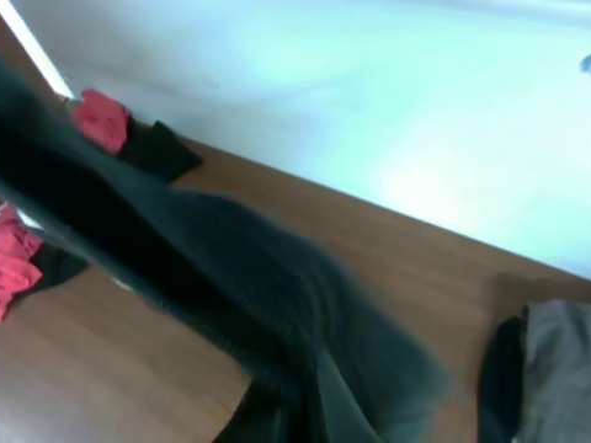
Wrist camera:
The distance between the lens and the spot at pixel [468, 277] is 62 cm.
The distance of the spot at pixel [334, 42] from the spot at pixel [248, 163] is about 36 cm.
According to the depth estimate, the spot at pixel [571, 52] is 39 cm from the camera.
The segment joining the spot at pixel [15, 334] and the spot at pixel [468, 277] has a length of 73 cm.
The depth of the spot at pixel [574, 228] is 55 cm.
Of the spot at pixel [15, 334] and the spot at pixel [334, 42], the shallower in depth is the spot at pixel [334, 42].
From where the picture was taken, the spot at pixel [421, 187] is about 64 cm away.
